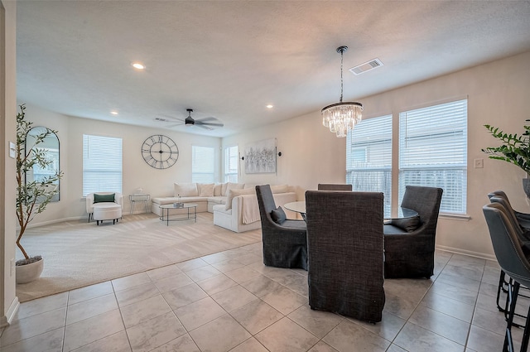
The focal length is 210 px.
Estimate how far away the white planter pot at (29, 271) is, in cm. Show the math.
Opposite edges: (15, 276), (43, 268)
Physical size ~ 30.7 cm
Size in pixels = sqrt((43 - 15)**2 + (276 - 268)**2) = 29 px
Depth = focal length * physical size / size in pixels = 210 * 30.7 / 29 = 222.3 cm
